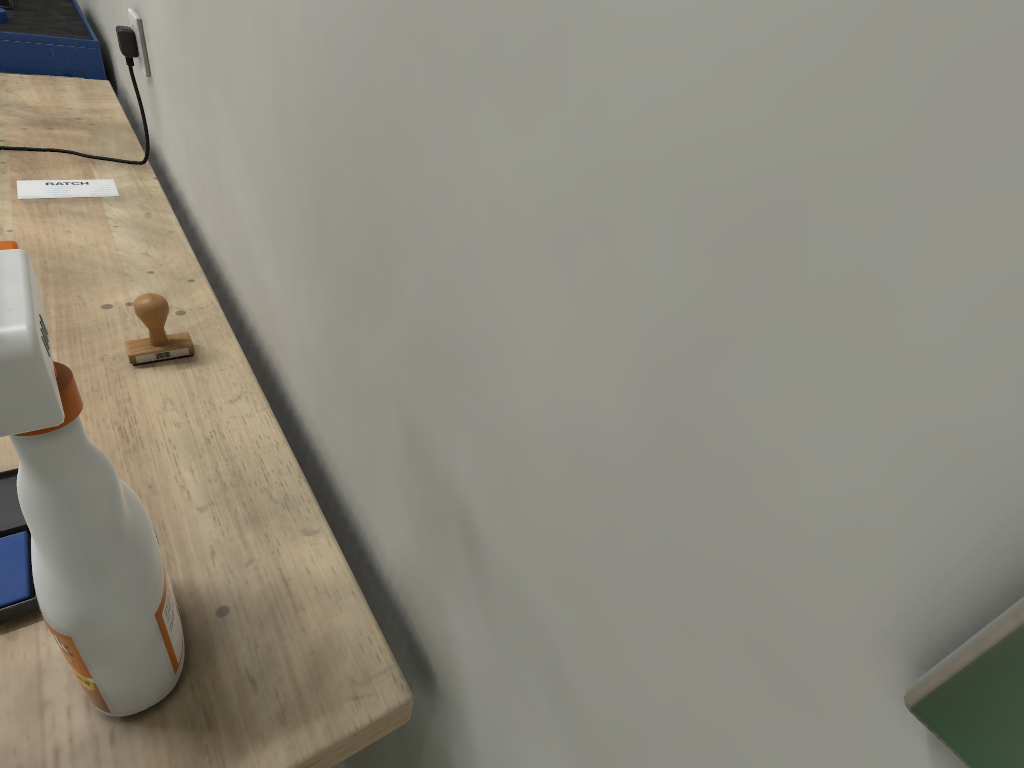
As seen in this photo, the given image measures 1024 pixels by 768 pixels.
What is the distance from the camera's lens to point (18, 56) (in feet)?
4.422

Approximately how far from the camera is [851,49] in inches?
4.42

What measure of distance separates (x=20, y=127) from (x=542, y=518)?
1360 mm

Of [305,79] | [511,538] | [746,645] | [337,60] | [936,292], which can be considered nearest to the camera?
[936,292]

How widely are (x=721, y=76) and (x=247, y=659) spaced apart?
0.435 m

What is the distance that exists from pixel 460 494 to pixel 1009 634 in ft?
0.775

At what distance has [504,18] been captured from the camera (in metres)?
0.194

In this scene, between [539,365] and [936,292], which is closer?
[936,292]

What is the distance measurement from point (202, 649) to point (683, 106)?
1.434ft

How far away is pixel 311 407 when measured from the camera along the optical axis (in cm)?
53.2

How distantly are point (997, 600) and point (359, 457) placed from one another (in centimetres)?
39.6

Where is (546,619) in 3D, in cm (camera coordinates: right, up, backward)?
(1.6, -10.9, -25.9)

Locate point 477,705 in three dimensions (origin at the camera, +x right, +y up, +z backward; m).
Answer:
(-0.022, -0.203, -0.352)

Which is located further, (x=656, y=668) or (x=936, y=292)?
(x=656, y=668)

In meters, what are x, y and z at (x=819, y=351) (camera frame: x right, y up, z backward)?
(0.072, 0.008, -0.131)

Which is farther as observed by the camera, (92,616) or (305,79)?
(305,79)

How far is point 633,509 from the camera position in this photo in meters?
0.195

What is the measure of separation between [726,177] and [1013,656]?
0.377 ft

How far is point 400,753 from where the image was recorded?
1.778ft

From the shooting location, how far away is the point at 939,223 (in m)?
0.107

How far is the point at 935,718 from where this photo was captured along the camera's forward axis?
11.6 centimetres

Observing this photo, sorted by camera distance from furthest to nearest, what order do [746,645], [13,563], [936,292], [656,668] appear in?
1. [13,563]
2. [656,668]
3. [746,645]
4. [936,292]

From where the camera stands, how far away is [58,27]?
1.491m
